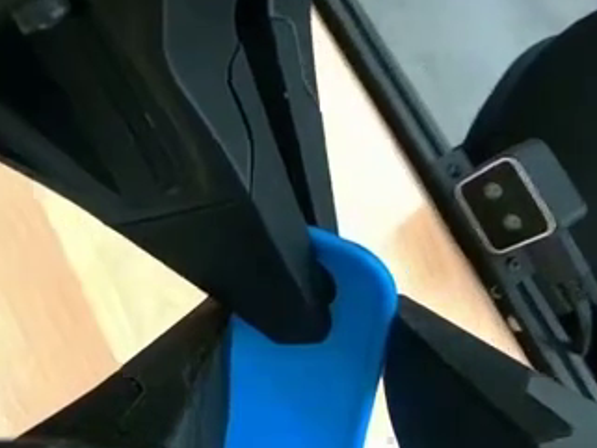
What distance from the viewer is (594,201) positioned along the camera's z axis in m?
0.569

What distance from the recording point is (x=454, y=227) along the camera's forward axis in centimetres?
34.0

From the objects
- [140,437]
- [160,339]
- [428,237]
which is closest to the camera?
[140,437]

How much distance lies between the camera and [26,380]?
0.780ft

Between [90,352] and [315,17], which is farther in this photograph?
[315,17]

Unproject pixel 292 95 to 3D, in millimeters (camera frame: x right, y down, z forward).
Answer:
(-1, -21, 99)

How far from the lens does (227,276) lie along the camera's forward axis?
0.324ft

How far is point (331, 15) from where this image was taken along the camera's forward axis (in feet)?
1.184

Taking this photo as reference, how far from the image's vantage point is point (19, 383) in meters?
0.236

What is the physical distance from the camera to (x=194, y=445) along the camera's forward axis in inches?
2.78

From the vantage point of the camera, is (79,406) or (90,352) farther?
(90,352)

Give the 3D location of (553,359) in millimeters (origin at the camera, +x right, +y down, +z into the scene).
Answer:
(134, 72, 333)

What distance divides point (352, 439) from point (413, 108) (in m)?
0.279

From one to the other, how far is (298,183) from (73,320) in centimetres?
18.4

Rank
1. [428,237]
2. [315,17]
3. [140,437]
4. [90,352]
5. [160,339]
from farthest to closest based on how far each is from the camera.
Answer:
1. [315,17]
2. [428,237]
3. [90,352]
4. [160,339]
5. [140,437]

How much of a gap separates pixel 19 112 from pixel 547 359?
0.314 m

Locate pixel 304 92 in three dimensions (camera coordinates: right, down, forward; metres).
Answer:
(0.001, -0.022, 0.102)

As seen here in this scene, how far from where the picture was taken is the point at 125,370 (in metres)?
0.073

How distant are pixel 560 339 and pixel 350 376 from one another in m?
0.272

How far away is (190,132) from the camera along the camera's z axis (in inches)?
3.06

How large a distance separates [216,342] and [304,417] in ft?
0.096

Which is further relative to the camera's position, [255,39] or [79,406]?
[255,39]

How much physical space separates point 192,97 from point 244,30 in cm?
2.7
